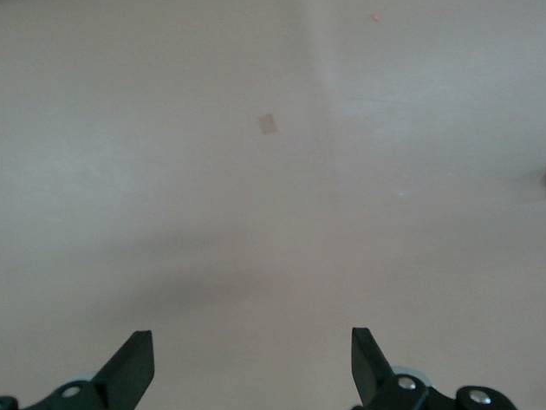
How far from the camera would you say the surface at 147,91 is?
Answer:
The depth is 53.8cm.
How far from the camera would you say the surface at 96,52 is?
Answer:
The depth is 53.3cm.
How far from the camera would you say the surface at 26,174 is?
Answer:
The depth is 56.2cm.
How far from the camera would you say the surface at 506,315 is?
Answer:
The depth is 56.5cm.
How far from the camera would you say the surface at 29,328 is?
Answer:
The depth is 59.6cm.
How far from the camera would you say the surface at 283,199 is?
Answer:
The depth is 55.3cm.
